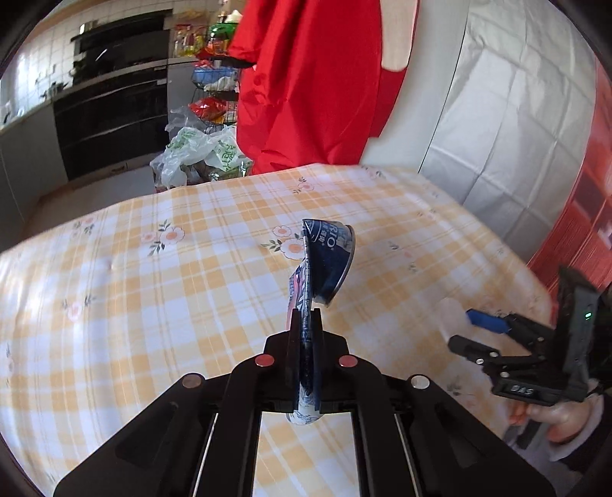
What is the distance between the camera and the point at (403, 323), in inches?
The camera is 10.0 in from the point at (403, 323).
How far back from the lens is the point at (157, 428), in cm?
Its depth is about 4.1 cm.
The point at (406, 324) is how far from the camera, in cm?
Close to 25.3 cm.
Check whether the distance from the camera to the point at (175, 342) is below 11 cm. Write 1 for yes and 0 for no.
0
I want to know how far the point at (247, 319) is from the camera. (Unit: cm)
22.9 cm or so.
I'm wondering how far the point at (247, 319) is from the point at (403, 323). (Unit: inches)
Estimated: 7.0 in.
